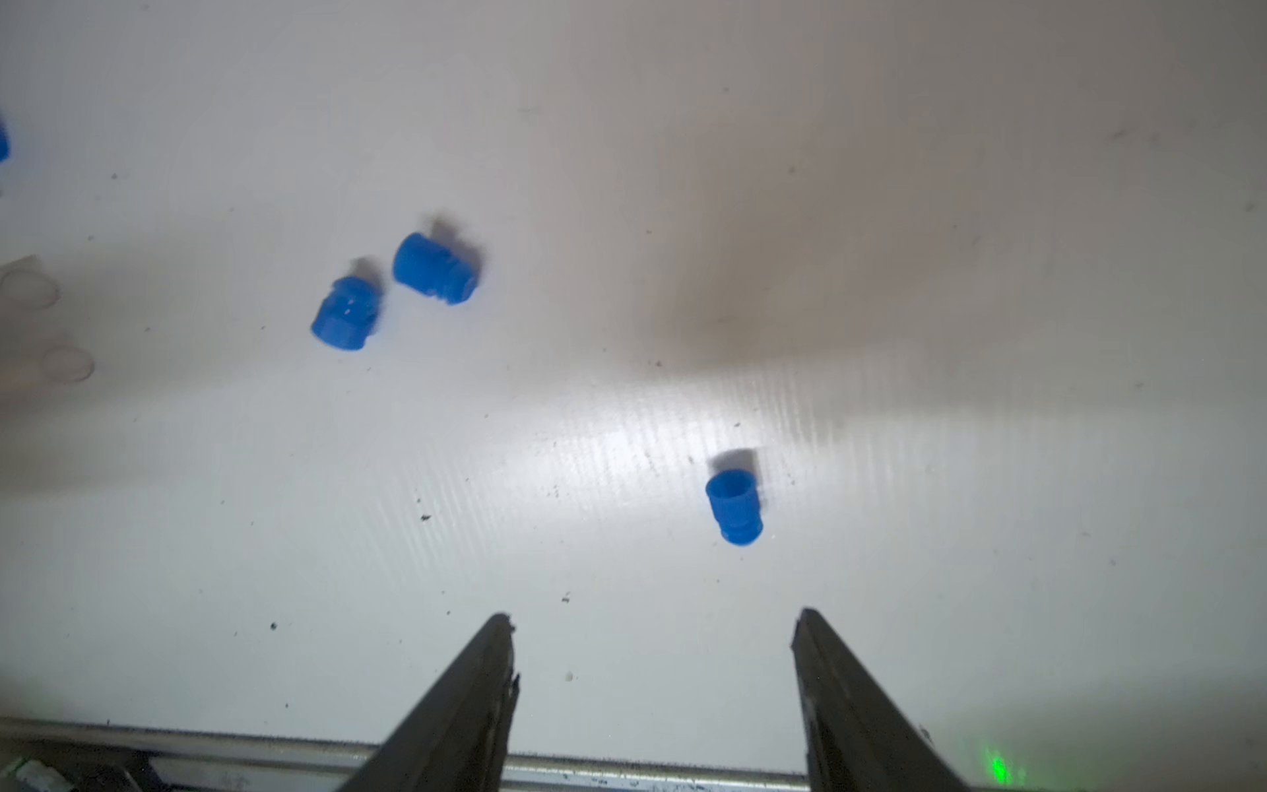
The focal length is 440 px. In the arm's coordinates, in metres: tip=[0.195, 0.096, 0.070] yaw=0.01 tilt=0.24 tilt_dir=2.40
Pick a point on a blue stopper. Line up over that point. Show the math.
Blue stopper: at (732, 488)
Spot straight below the gripper: (679, 484)
Offset right in the image ≈ 0.018 m
Offset up in the image ≈ 0.005 m
Image right, in the arm's axes = (cos(yaw), sin(yaw)) = (cos(0.01), sin(0.01)) = (1.000, 0.010)
Image up, in the arm's axes = (-sin(yaw), cos(yaw)) = (-0.010, 1.000)
Move = offset right × image right + offset up × image up = 0.018 × (1.000, 0.010) + 0.005 × (-0.010, 1.000) = (0.018, 0.005) m
New position = tip + move = (0.195, 0.096) + (0.018, 0.005) = (0.213, 0.101) m
Distance to move = √(0.018² + 0.005²) = 0.019 m
Lined up before moving (within 0.02 m)? 0.019 < 0.02, so yes
